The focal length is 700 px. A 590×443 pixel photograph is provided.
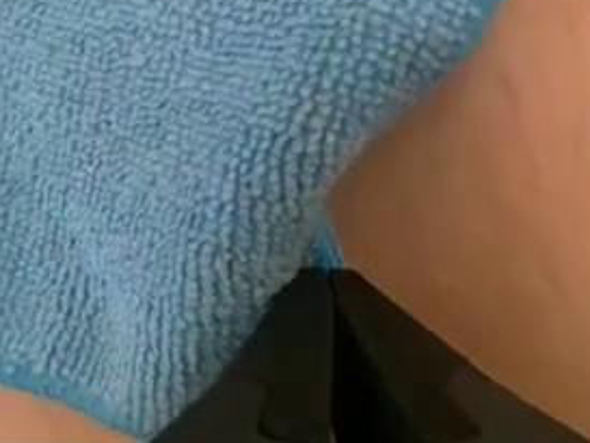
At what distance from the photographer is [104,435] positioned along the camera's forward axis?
11.5 cm

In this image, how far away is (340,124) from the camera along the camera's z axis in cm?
10.1

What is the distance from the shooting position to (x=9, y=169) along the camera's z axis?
11.3 cm

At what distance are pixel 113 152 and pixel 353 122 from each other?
0.124 feet

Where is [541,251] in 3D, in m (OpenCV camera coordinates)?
(0.035, 0.004, 0.102)

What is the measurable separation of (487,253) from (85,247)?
0.202 feet

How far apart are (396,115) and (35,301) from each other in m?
0.06

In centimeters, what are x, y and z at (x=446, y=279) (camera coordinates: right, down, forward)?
(2.2, 0.8, 10.4)

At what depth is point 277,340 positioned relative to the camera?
78 millimetres

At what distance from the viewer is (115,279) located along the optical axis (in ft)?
0.36

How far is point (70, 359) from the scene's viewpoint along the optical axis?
4.37 inches

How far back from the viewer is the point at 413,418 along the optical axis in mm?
65

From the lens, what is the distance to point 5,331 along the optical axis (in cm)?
11.3

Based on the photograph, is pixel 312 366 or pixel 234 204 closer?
pixel 312 366

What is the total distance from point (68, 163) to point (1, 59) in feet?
0.07

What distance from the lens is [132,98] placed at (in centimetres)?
10.7

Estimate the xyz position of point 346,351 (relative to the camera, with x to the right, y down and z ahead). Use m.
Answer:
(0.006, 0.015, 0.085)

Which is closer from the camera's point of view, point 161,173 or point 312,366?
point 312,366

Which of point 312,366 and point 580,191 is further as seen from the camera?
point 580,191

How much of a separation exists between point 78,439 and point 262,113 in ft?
0.20

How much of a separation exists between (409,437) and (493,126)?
52mm
